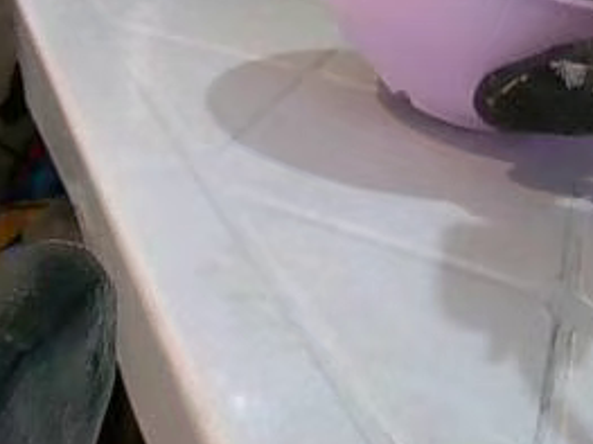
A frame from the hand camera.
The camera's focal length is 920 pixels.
distant one of the spot at 301,201, the spot at 551,402	The spot at 301,201
farther object (the spot at 154,242 | the spot at 192,409)	The spot at 154,242
camera depth of the spot at 231,278	22.2 cm
the spot at 192,409–the spot at 558,287 distance	10.1 cm
the spot at 323,294 z-depth	21.9 cm
